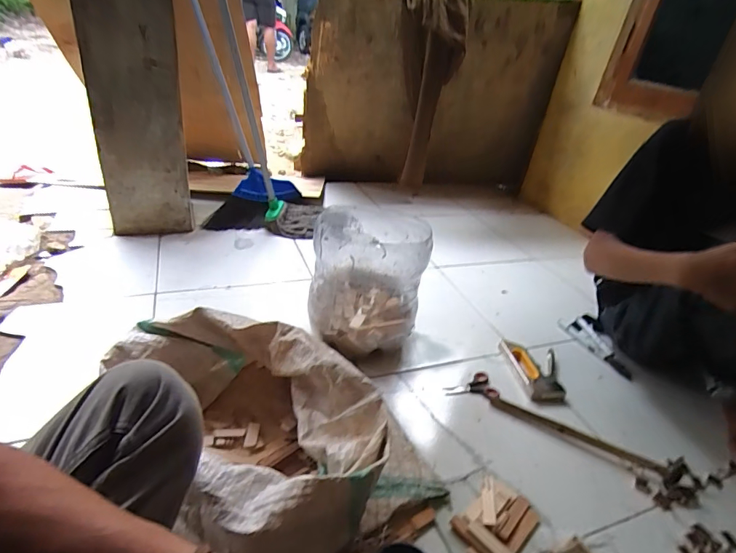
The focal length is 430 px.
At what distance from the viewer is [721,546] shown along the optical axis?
2.132 ft

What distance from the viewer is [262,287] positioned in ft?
3.719

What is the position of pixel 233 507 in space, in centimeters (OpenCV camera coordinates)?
(-15.9, 27.3, 50.4)

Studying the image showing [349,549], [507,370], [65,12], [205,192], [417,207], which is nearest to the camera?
[349,549]

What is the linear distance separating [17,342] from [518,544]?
3.217ft

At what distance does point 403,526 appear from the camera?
24.13 inches

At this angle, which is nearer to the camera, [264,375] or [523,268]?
[264,375]

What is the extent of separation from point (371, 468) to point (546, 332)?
0.713m

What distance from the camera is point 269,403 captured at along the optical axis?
30.61 inches

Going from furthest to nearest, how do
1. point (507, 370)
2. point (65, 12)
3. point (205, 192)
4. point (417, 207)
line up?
point (417, 207) > point (205, 192) > point (65, 12) > point (507, 370)

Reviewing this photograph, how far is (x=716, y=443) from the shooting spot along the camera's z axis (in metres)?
0.820

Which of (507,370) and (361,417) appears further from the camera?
(507,370)

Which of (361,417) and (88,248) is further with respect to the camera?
(88,248)

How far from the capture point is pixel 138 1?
100.8 centimetres

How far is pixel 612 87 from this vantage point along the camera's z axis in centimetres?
153.8

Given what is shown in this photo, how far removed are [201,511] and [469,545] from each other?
14.72 inches

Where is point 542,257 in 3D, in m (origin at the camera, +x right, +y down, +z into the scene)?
(0.577, -0.064, 1.413)

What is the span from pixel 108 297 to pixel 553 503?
3.350ft

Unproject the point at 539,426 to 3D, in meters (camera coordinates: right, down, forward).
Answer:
(0.328, 0.286, 0.816)

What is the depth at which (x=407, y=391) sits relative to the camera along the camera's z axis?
874mm

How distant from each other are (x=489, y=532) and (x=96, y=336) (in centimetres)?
86.1

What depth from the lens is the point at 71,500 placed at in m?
0.337

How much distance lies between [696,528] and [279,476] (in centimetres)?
65.7
